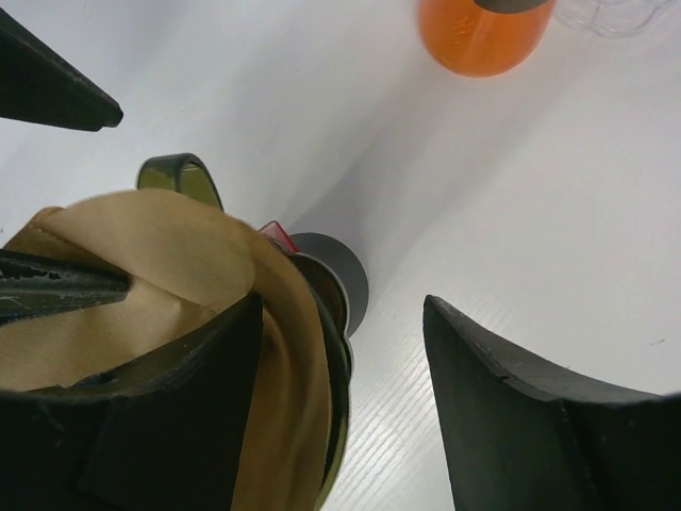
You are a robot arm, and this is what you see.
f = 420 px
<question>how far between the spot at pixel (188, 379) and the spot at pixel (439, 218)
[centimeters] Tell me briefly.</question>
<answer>Approximately 25.5 centimeters.</answer>
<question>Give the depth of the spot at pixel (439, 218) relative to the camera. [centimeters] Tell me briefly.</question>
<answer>It's about 30.9 centimeters away.</answer>
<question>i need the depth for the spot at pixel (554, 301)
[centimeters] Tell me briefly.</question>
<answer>It's about 30.4 centimeters away.</answer>
